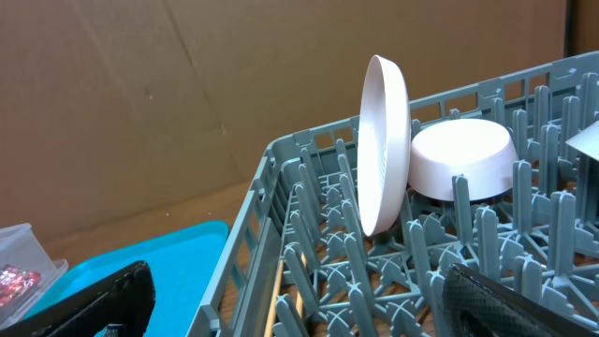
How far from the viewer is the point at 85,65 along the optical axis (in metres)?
0.547

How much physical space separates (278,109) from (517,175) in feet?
1.354

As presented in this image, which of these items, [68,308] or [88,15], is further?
[88,15]

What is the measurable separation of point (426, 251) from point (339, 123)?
0.906ft

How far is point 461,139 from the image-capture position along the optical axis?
330 mm

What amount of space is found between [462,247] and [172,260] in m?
0.400

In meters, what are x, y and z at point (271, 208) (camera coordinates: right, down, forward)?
(-0.033, 0.054, 0.403)

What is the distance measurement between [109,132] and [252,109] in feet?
0.949

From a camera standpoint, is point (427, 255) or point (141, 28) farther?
point (141, 28)

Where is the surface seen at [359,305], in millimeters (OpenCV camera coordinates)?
(43, 94, 207)

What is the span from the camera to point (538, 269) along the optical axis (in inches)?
7.07

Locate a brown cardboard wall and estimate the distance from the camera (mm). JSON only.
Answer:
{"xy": [187, 84], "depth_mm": 567}

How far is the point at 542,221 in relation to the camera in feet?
0.989

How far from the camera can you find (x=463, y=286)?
84mm

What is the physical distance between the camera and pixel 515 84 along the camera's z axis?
439 mm

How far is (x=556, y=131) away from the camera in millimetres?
313

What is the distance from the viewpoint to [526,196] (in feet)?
0.910
